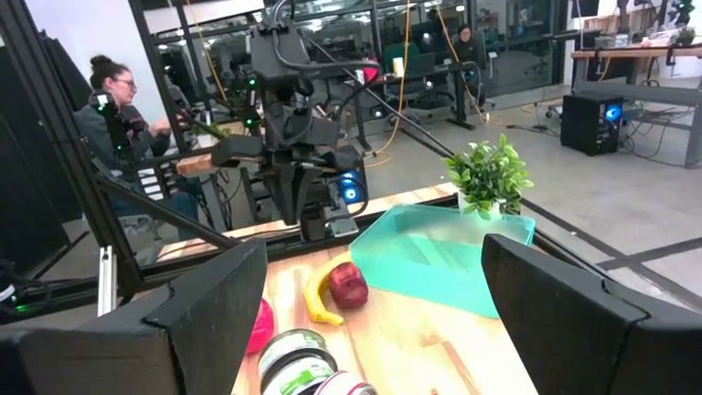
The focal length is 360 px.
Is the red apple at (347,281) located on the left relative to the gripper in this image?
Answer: Yes.
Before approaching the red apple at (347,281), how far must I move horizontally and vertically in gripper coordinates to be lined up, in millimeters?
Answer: 14 mm to the left, 246 mm down.
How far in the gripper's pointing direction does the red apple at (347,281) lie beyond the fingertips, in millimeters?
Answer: Roughly 348 mm.
